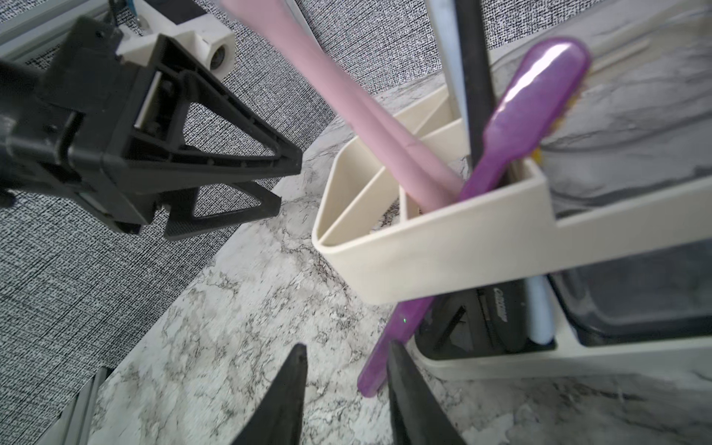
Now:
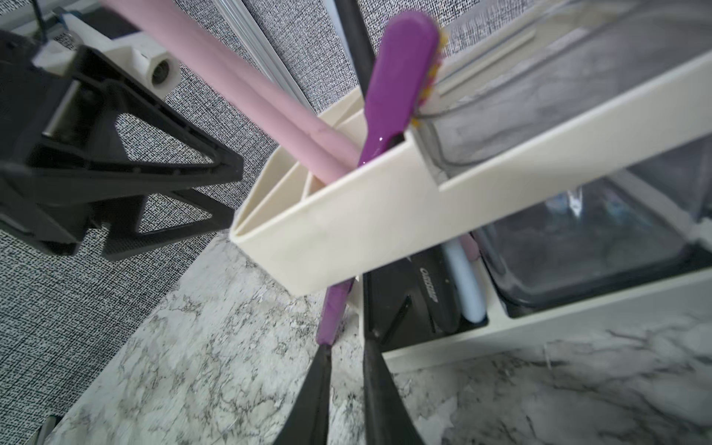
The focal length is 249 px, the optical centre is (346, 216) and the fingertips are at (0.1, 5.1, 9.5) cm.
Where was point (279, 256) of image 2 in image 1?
[364, 270]
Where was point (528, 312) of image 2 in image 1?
[603, 341]
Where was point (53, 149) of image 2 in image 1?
[143, 141]
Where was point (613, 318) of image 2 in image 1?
[704, 361]
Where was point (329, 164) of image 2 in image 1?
[421, 181]
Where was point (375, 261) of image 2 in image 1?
[463, 283]
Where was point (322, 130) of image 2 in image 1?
[414, 142]
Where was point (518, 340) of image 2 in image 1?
[588, 368]
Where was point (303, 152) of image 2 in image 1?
[398, 166]
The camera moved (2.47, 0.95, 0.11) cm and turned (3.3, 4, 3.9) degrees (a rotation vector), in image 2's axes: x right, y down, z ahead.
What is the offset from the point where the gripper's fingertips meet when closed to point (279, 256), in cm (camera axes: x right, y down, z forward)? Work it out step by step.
In image 1: (364, 270)
Lens distortion: small
Corrected for the turn = (364, 270) rotated by (-3.3, -4, -3.9) degrees = (351, 284)
Disparity in x = 351 − 279 = 72 px
Pixels from centre = 351 − 346 = 5 px
Depth = (focal length × move right − pixels from centre × move ahead) / disparity = (249 × 2.47 − 5 × 0.11) / 72 = (615.03 − 0.55) / 72 = 614.48 / 72 = 8.5 cm
Right of the camera = (x − centre x) × depth / focal length = (279 − 346) × 8.5 / 249 = -2.3 cm
Down from the camera = (y − centre y) × depth / focal length = (256 − 216) × 8.5 / 249 = 1.4 cm
Offset = (right, down, depth) − fingertips = (-2.3, 1.4, 8.5) − (0.1, 5.1, 9.5) = (-2.4, -3.7, -1.0) cm
Between the fingers? no
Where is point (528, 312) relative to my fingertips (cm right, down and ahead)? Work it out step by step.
In image 1: (603, 341)
Lens distortion: small
Corrected for the turn = (603, 341) rotated by (-3.3, -4, -3.9) degrees = (584, 334)
Disparity in x = 584 − 528 = 56 px
Pixels from centre = 584 − 346 = 238 px
Depth = (focal length × move right − pixels from centre × move ahead) / disparity = (249 × 2.47 − 238 × 0.11) / 56 = (615.03 − 26.18) / 56 = 588.85 / 56 = 10.5 cm
Right of the camera ≈ 7.7 cm
Down from the camera ≈ 3.8 cm
Offset = (right, down, depth) − fingertips = (7.7, 3.8, 10.5) − (0.1, 5.1, 9.5) = (7.6, -1.3, 1.0) cm
Between the fingers? no
